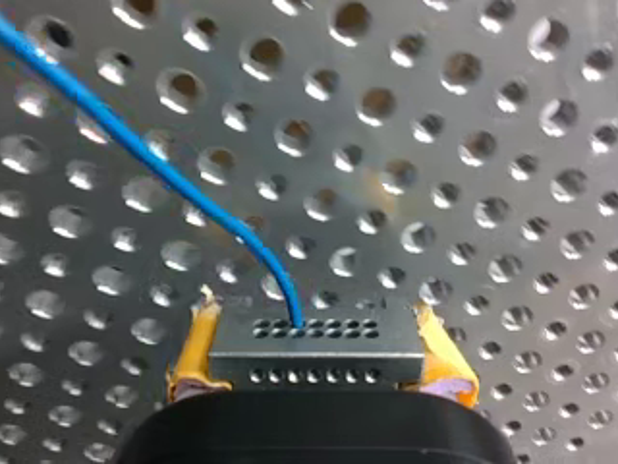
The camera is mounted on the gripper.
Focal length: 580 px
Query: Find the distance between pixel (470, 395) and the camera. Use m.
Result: ~0.115 m
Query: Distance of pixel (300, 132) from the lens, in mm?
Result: ~141 mm
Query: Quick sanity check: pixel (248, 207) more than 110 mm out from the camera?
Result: yes
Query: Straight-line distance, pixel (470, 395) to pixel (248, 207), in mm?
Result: ~70 mm
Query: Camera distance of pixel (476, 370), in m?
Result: ~0.186 m
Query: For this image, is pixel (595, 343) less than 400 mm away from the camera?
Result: yes
